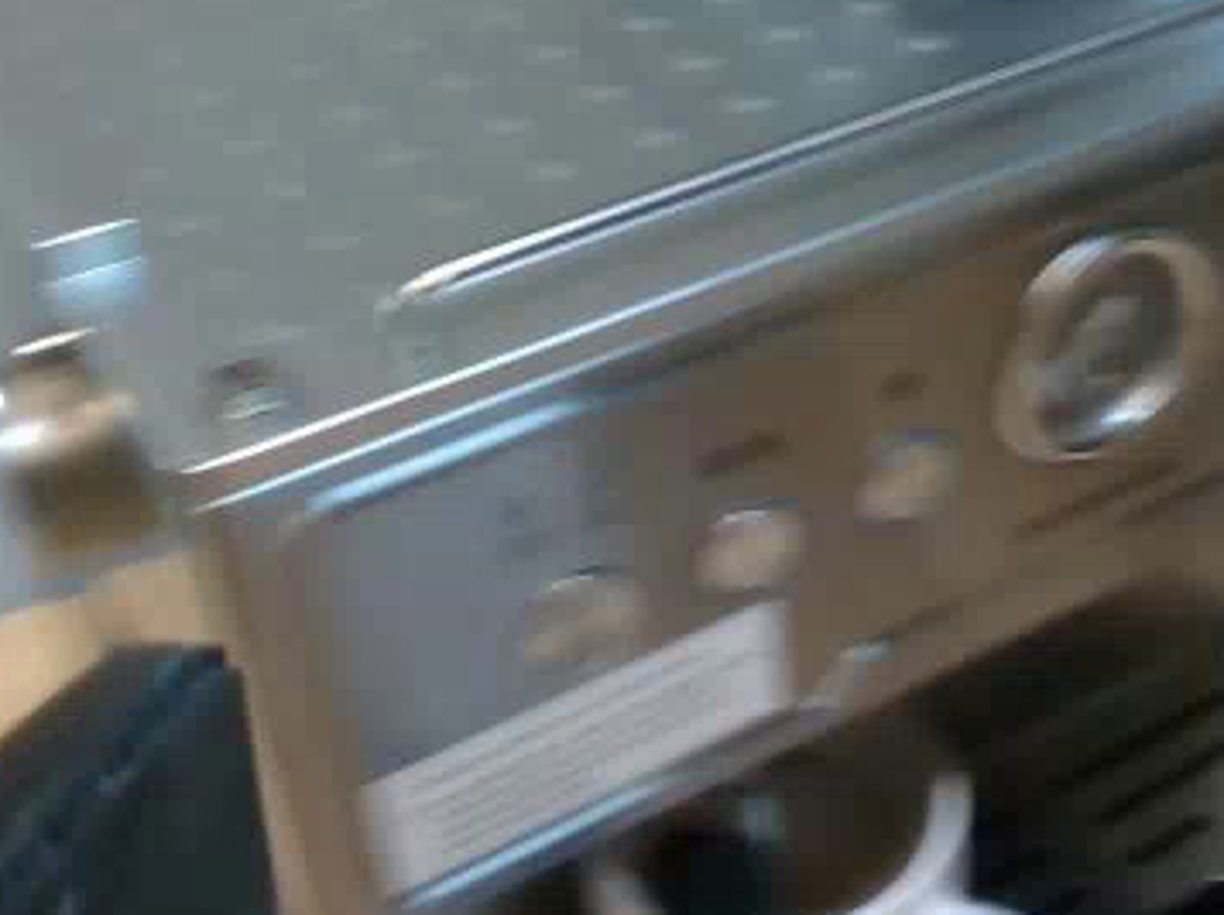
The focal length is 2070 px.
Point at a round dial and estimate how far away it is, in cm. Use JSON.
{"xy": [1122, 320], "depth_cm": 35.3}
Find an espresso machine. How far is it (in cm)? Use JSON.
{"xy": [711, 173], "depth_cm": 31.1}
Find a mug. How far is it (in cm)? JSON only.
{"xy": [862, 817], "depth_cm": 43.7}
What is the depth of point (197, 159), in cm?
33.5
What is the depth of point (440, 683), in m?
0.300
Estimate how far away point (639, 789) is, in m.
0.334
